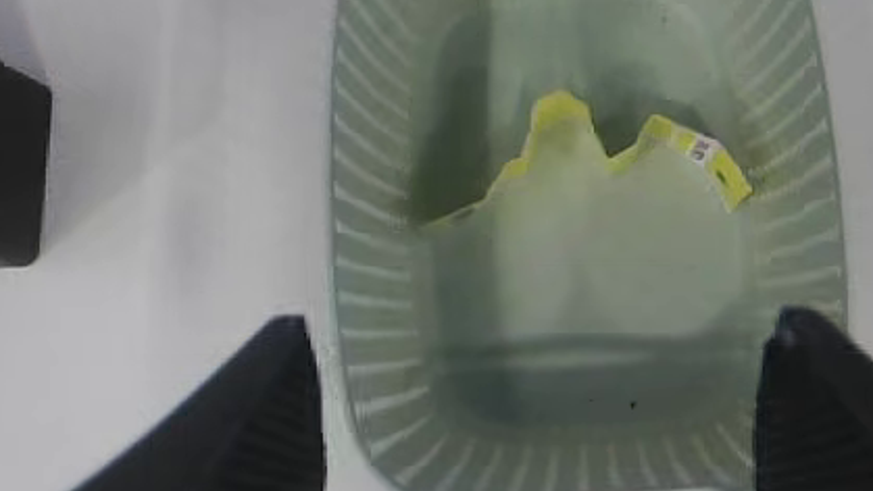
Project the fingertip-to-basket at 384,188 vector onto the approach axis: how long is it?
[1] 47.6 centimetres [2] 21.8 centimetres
2
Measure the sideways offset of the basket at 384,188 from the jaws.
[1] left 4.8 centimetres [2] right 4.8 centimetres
1
